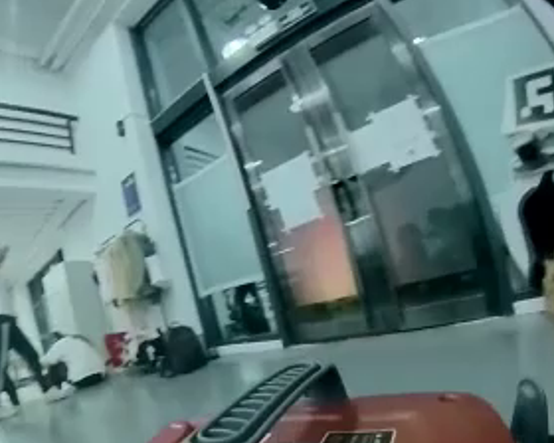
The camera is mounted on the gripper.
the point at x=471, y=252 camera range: 190 centimeters.
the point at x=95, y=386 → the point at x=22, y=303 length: 549 centimeters.
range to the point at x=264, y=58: 269 centimeters.
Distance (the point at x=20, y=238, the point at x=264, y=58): 505 centimeters.
